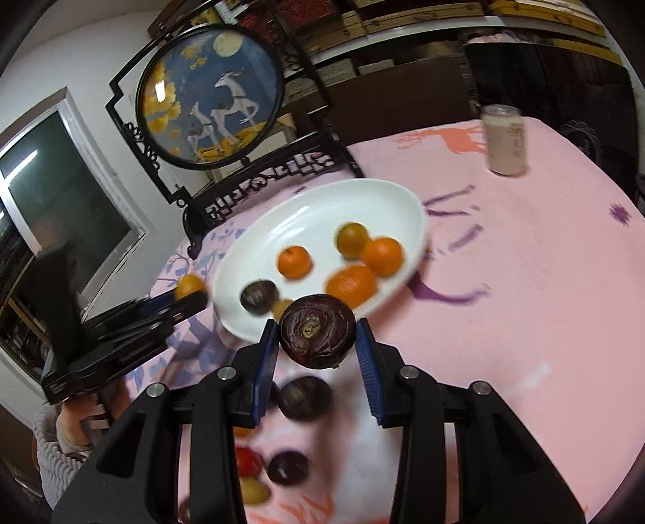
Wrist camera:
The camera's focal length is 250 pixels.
the point at (239, 114) rearward offset from the dark wrinkled passion fruit at pixel (317, 331) (centimeters) ... 27.3
the plate at pixel (258, 230) depth (centimeters) ... 36.1
farther item, the point at (181, 306) vs the point at (452, 189) ... point at (452, 189)
the point at (183, 369) compared to the point at (296, 244), nearer ... point at (183, 369)
